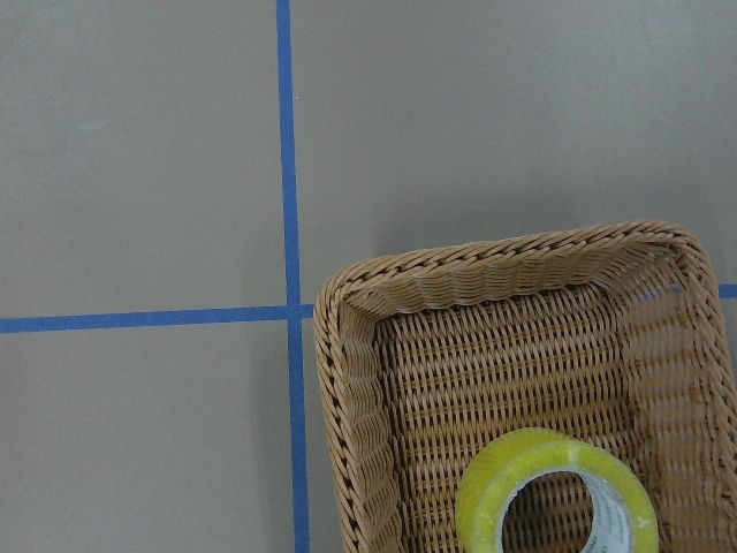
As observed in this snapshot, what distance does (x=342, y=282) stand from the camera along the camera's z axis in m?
0.325

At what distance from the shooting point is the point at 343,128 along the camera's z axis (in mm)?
404

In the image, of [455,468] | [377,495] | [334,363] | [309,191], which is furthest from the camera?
[309,191]

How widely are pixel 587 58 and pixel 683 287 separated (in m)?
0.196

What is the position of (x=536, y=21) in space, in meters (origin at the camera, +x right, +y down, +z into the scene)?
(0.131, -0.201, 0.418)

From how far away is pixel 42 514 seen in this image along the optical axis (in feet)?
1.205

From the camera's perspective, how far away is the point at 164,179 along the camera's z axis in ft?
1.297

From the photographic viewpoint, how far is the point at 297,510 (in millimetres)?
371

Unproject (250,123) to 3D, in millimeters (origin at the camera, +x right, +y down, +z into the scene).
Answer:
(-89, -116, 402)

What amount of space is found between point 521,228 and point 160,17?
1.043 feet

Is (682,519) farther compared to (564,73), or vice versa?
(564,73)

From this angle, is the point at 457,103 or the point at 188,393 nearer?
the point at 188,393

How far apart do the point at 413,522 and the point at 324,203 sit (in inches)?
9.19

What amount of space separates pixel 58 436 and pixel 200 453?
10.1cm

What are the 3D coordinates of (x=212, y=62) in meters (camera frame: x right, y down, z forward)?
(-0.118, -0.164, 0.406)

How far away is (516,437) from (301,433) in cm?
14.7

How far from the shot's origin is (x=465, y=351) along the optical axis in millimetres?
378

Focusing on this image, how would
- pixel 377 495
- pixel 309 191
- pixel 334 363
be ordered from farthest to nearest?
1. pixel 309 191
2. pixel 377 495
3. pixel 334 363

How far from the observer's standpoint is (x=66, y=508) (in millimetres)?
368

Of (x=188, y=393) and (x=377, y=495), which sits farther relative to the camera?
(x=188, y=393)

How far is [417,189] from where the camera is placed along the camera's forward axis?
400 millimetres

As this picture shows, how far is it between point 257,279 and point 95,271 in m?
0.117

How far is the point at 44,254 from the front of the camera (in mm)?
387
